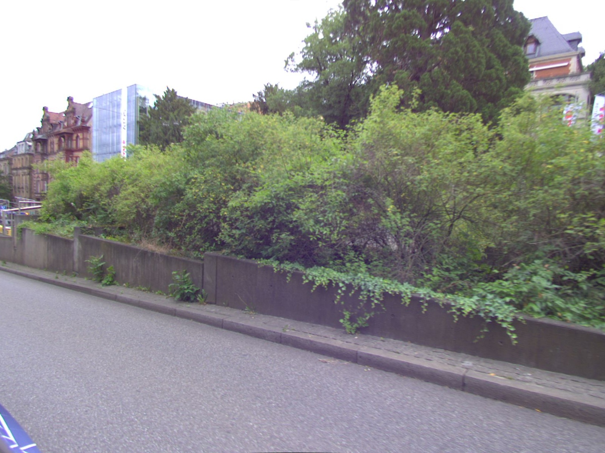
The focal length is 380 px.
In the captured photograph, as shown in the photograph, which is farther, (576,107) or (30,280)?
(30,280)

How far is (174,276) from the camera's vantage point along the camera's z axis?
7.33m

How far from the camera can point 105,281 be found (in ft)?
29.9

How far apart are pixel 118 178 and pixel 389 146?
834 cm

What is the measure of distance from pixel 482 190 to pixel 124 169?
363 inches

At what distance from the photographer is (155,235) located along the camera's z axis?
29.5 feet

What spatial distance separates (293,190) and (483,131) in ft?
9.68

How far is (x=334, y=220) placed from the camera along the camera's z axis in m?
5.48

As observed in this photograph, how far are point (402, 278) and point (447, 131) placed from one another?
2575 mm

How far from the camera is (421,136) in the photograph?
5.96m

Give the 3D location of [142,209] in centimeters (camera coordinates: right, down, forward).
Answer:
(-390, -40, 913)

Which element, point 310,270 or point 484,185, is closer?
point 484,185

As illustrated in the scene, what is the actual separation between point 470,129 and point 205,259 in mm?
4901

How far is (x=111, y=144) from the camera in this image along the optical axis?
52213 millimetres

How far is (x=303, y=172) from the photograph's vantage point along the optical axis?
611 cm

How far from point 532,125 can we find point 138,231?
8400mm

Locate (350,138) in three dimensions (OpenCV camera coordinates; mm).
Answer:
(682, -1221, 5365)

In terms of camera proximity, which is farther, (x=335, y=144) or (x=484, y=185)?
(x=335, y=144)

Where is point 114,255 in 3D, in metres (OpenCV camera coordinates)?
(-4.52, 0.68, 9.02)

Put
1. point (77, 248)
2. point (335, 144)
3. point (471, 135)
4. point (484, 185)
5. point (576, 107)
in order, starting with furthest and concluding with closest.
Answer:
point (77, 248) → point (335, 144) → point (471, 135) → point (576, 107) → point (484, 185)

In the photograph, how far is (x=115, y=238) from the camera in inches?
406

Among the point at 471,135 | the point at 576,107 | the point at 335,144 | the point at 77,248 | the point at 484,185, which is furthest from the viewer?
the point at 77,248

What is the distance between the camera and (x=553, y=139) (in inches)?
200
